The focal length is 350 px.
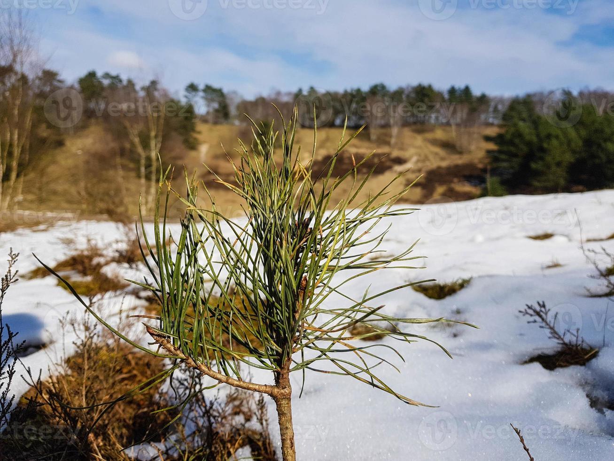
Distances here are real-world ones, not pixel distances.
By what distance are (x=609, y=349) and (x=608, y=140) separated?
74.5ft

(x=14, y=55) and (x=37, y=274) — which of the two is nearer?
(x=37, y=274)

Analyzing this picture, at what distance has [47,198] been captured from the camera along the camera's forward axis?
20.0m

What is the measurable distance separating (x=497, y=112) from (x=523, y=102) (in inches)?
261

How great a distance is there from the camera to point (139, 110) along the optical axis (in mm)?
20047

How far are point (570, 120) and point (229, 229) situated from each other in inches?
1014

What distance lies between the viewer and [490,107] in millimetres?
47375

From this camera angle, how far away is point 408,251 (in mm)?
903

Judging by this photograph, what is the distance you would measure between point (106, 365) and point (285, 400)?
1.46 m

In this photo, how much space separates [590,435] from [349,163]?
3109 centimetres

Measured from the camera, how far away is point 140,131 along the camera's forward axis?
2116 centimetres

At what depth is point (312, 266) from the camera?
831mm

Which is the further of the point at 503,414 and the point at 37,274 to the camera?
the point at 37,274

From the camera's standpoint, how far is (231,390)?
6.00ft

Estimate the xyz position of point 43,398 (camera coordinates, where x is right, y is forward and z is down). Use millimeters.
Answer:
(-873, 1145, 555)

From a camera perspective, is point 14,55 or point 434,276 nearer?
point 434,276

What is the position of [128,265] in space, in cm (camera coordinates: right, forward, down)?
(-227, 437, 44)

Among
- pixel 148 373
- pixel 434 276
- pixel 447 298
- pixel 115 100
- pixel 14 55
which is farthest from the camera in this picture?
pixel 115 100

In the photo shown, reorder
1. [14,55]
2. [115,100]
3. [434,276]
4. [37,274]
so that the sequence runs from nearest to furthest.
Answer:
1. [434,276]
2. [37,274]
3. [14,55]
4. [115,100]

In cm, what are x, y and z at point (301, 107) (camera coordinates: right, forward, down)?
(-65, 4338, -1537)

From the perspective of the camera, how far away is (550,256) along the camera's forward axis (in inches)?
139

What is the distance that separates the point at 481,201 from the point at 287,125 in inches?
335

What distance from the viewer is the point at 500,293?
2.47 meters
